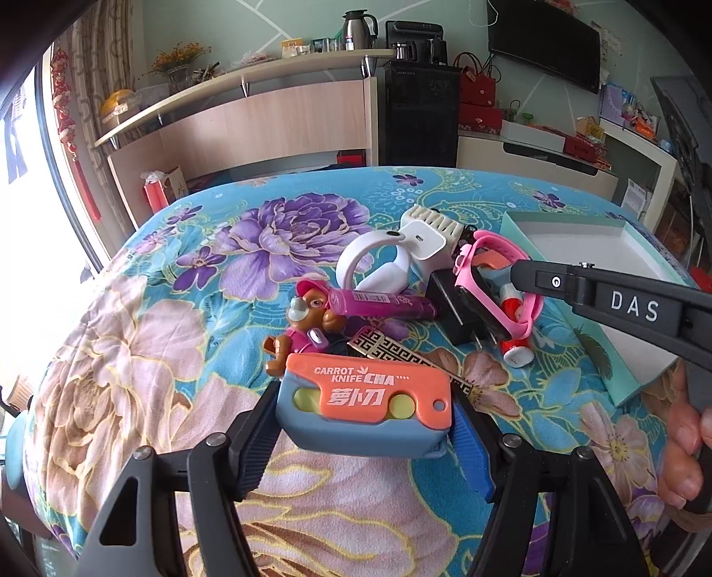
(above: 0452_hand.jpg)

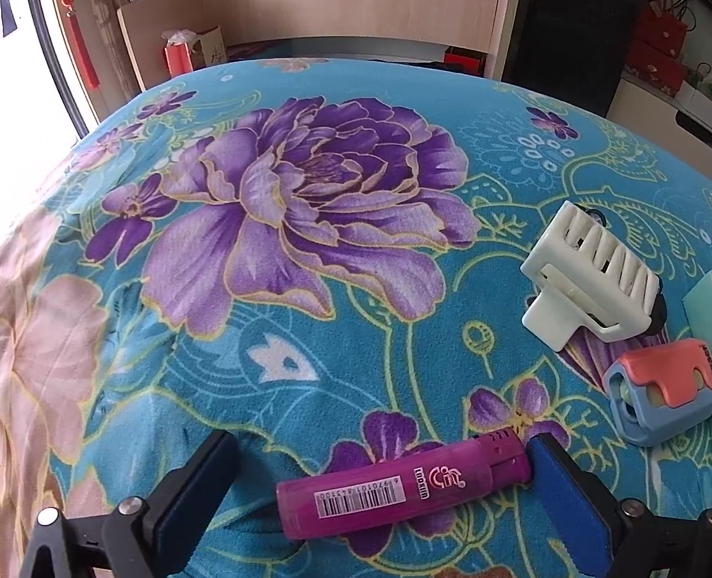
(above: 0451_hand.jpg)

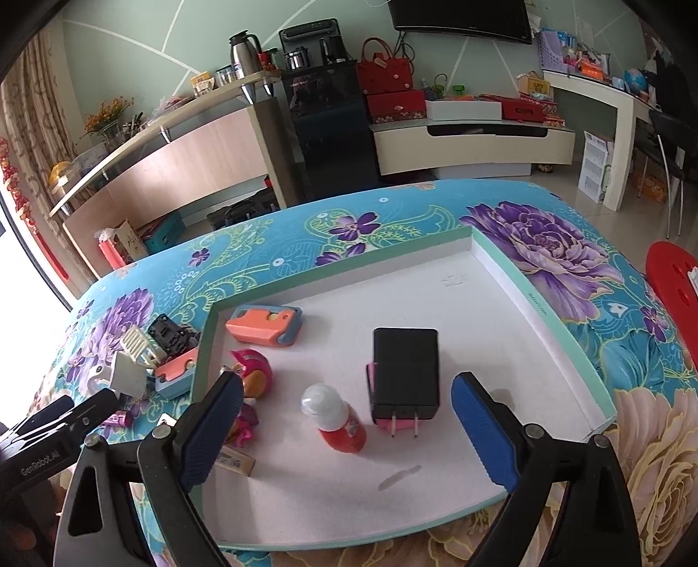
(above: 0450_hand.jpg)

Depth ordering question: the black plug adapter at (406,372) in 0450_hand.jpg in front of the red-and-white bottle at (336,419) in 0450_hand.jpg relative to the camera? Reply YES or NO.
NO
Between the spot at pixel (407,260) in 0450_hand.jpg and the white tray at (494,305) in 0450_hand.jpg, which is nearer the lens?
the white tray at (494,305) in 0450_hand.jpg
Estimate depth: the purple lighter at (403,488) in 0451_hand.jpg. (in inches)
3 in
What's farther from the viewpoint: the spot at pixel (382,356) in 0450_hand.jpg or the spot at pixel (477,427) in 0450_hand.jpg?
the spot at pixel (382,356) in 0450_hand.jpg
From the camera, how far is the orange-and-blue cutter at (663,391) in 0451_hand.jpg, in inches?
4 in
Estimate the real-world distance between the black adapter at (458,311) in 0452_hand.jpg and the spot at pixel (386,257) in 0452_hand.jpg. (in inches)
4 in
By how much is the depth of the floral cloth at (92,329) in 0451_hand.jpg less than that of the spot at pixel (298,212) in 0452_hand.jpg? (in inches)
7 in
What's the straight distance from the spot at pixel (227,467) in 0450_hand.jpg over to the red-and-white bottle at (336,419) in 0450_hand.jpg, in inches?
4 in
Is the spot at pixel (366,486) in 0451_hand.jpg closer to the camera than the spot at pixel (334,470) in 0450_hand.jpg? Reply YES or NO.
YES
